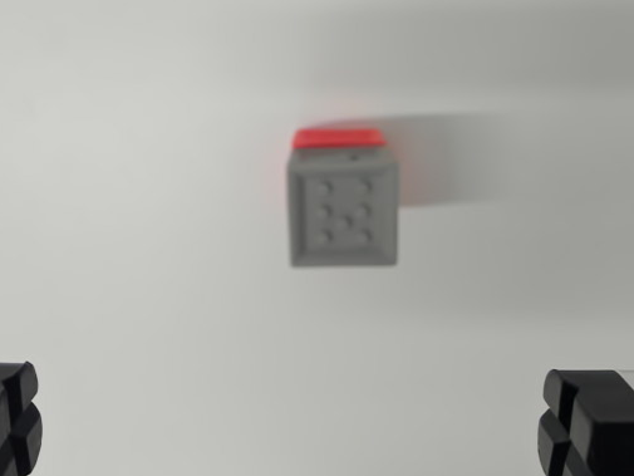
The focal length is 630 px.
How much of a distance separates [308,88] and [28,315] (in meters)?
0.25

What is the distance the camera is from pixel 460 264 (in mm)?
431

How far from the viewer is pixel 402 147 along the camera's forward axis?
1.345 feet

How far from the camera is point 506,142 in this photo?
40.8 centimetres

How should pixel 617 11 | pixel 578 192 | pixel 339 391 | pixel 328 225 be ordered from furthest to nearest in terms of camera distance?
pixel 339 391
pixel 578 192
pixel 617 11
pixel 328 225

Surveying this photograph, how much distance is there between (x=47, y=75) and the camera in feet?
1.31

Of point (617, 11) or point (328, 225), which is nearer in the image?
point (328, 225)

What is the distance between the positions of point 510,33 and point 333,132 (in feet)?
0.41

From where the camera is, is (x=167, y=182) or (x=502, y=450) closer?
(x=167, y=182)

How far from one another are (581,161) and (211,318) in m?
0.27

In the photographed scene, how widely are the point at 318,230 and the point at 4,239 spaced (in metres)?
0.24

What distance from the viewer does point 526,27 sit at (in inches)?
15.35

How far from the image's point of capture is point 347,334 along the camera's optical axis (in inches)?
17.51

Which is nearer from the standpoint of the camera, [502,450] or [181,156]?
[181,156]

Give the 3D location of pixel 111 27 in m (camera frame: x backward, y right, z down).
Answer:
(-0.391, -0.128, -0.132)

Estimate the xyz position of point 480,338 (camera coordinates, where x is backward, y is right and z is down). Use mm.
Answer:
(-445, 113, 69)

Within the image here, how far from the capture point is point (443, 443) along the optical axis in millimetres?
468

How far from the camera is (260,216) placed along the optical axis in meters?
0.42

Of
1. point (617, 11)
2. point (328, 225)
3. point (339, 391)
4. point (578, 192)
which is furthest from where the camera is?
point (339, 391)

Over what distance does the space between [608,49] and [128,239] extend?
32.9 cm

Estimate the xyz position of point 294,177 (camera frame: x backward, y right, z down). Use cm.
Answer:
(-31.1, -1.1, -3.0)

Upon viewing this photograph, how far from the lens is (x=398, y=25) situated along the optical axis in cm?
39.0

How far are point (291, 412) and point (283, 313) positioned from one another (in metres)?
0.08
